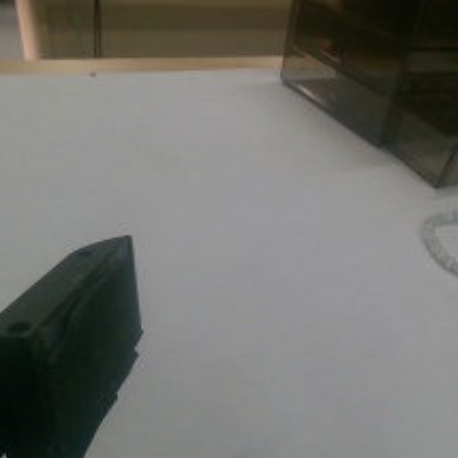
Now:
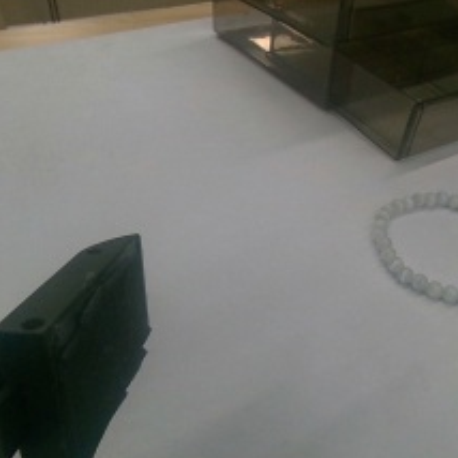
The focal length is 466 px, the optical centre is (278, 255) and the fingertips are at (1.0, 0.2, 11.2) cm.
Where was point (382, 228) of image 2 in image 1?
[430, 230]
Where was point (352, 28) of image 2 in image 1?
[406, 86]
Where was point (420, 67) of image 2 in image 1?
[453, 124]
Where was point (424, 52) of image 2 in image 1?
out of view
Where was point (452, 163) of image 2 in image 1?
out of view
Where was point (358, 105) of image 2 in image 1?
[405, 146]
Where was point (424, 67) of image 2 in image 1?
[457, 124]
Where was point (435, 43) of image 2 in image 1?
out of view
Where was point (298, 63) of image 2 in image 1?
[356, 108]
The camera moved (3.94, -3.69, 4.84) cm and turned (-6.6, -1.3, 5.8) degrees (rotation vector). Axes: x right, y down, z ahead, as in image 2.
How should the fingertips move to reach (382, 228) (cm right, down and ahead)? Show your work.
Match in image 1: (430, 230)
Lens distortion: small
With the camera's turn undone = (430, 230) rotated by (6.6, 1.3, -5.8) degrees = (438, 159)
Disparity in y = 159 - 228 = -69 px
Pixels from centre = 159 - 255 = -96 px
Depth = (focal length * move down - pixels from centre * move ahead) / disparity = (466 * (-3.69) - (-96) * 4.84) / (-69) = (-1719.54 - (-464.64)) / (-69) = -1254.9 / (-69) = 18.2 cm
Right of the camera = (x - centre x) * depth / focal length = (382 - 278) * 18.2 / 466 = 4.1 cm
Down from the camera = (y - centre y) * depth / focal length = (228 - 255) * 18.2 / 466 = -1.1 cm
Offset = (right, down, depth) - fingertips = (4.1, -1.1, 18.2) - (1.0, 0.2, 11.2) = (3.1, -1.3, 7.0) cm
Is that point where the fingertips would close? no
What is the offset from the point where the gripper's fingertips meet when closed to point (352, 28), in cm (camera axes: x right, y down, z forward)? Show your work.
Match in image 1: (406, 86)
Lens distortion: small
With the camera's turn undone = (406, 86) rotated by (6.6, 1.3, -5.8) degrees = (403, 7)
Disparity in x = 403 - 352 = 51 px
Pixels from centre = 403 - 278 = 125 px
Depth = (focal length * move right - pixels from centre * move ahead) / disparity = (466 * 3.94 - 125 * 4.84) / 51 = (1836.04 - 605) / 51 = 1231.04 / 51 = 24.1 cm
Right of the camera = (x - centre x) * depth / focal length = (352 - 278) * 24.1 / 466 = 3.8 cm
Down from the camera = (y - centre y) * depth / focal length = (28 - 255) * 24.1 / 466 = -11.7 cm
Offset = (right, down, depth) - fingertips = (3.8, -11.7, 24.1) - (1.0, 0.2, 11.2) = (2.8, -11.9, 12.9) cm
Is that point where the fingertips would close? no
